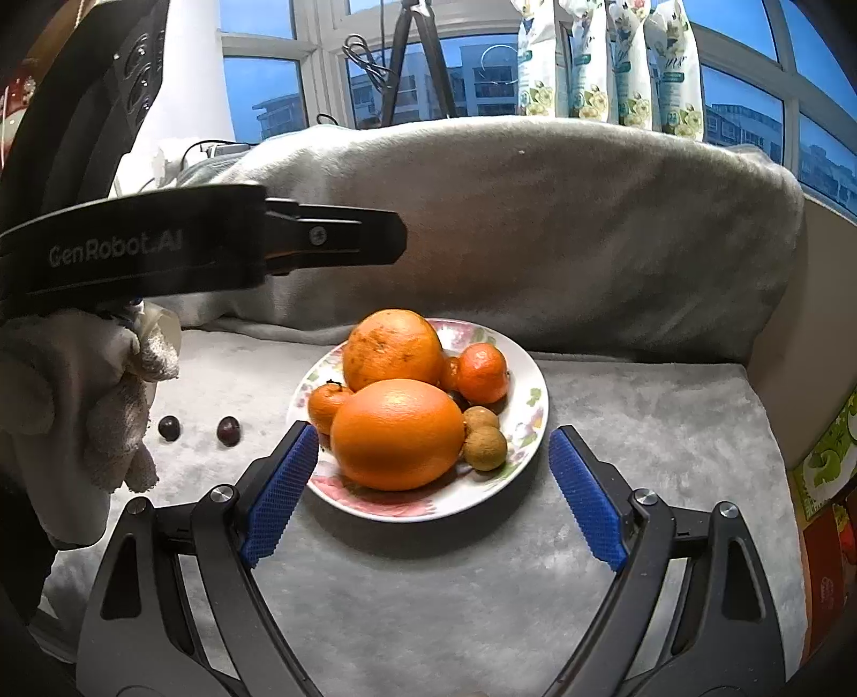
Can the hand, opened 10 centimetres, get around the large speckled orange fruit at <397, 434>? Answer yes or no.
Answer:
yes
